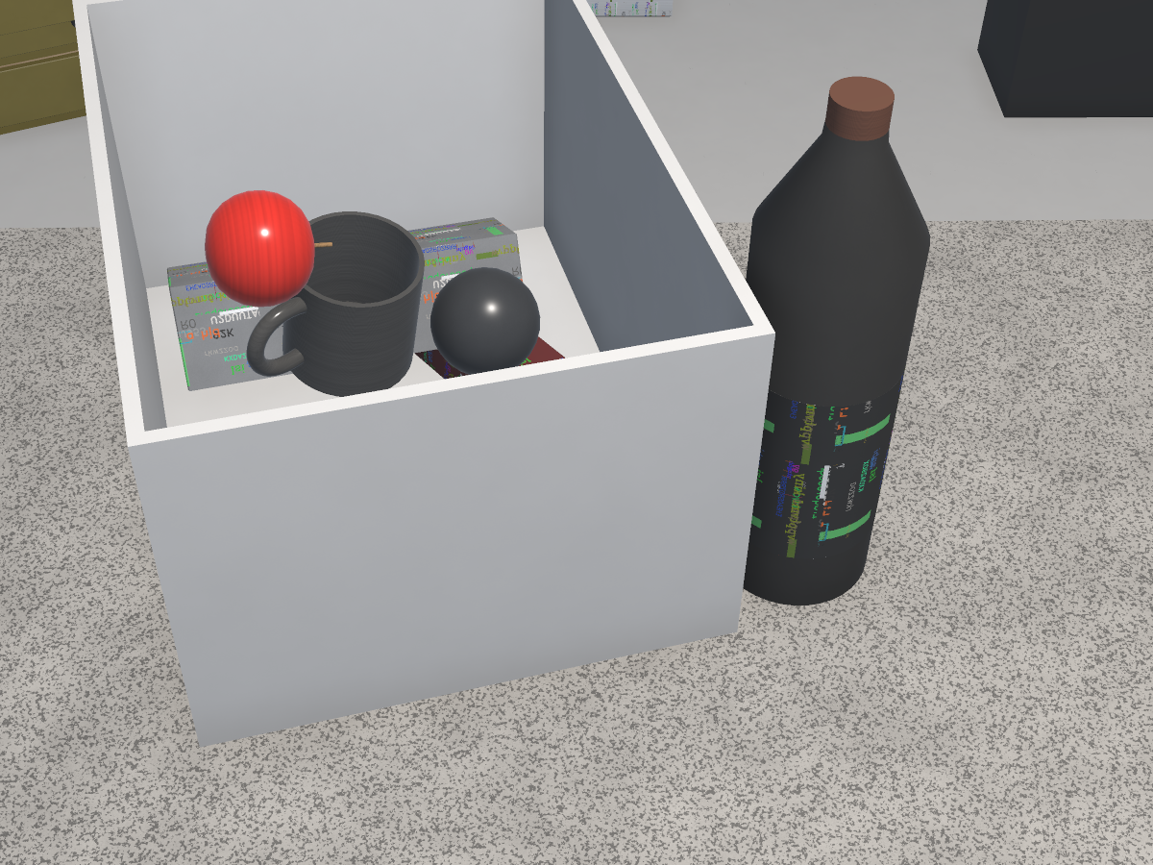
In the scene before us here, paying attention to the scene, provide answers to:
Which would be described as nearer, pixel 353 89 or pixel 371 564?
pixel 371 564

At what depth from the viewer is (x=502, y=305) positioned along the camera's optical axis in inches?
38.39

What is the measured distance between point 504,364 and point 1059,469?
352mm

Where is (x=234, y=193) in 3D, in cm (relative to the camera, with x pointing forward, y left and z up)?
(110.8, 22.9, 16.0)

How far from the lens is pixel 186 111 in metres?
1.057

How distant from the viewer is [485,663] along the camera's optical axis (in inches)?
34.92

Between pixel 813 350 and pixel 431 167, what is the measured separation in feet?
1.357

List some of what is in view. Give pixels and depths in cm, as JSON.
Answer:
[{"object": "bottle", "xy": [832, 346], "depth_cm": 81.1}, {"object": "ball", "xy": [484, 321], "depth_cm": 97.2}]

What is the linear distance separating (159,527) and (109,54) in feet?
1.288

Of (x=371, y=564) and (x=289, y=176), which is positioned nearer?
(x=371, y=564)

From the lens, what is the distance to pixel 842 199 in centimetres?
77.4

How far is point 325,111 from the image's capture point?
42.71 inches

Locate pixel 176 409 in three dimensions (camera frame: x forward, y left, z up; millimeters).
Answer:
(1051, 255, 14)

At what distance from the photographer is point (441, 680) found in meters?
0.886

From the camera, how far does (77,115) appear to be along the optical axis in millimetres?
2459

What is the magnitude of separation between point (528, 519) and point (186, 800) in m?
0.230

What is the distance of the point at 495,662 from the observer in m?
0.889

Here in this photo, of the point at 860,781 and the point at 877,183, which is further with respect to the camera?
the point at 860,781
